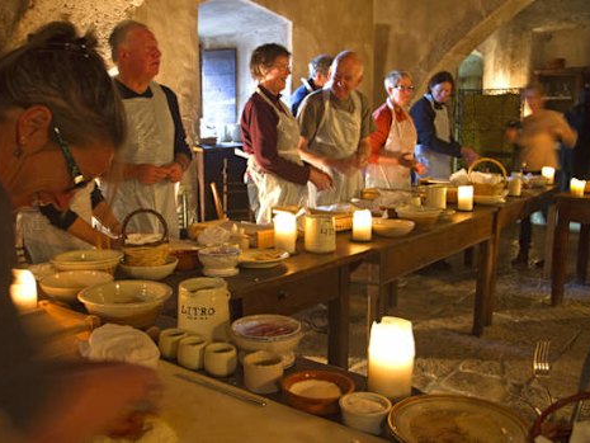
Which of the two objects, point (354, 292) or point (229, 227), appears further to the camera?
point (354, 292)

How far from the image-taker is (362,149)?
15.5ft

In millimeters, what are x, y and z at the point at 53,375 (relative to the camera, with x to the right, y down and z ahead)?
(-323, 206, 829)

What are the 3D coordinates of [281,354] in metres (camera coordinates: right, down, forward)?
(-0.03, 0.32, 1.51)

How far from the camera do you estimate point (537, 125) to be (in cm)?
644

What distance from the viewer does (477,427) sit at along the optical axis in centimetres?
122

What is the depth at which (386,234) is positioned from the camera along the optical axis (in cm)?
311

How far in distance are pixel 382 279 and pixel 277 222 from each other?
568mm

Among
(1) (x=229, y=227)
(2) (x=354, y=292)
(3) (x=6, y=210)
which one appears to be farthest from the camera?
(2) (x=354, y=292)

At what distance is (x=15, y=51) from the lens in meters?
1.10

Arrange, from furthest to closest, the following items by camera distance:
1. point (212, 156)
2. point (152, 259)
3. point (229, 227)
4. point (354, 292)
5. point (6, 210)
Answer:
point (212, 156) > point (354, 292) > point (229, 227) > point (152, 259) > point (6, 210)

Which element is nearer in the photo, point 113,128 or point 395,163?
point 113,128

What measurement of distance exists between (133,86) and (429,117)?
126 inches

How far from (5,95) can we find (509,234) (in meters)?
7.33

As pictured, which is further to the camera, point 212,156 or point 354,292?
point 212,156

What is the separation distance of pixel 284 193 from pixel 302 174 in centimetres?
21

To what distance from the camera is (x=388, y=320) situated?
57.8 inches

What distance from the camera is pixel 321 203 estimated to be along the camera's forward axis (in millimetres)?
4715

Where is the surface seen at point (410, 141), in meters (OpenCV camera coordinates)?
(0.99, -0.68, 5.45)

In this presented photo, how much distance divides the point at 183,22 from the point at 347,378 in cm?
441

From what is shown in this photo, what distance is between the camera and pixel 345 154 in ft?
15.2

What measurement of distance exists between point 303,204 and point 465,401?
2.97 m

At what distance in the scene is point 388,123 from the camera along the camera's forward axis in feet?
17.5
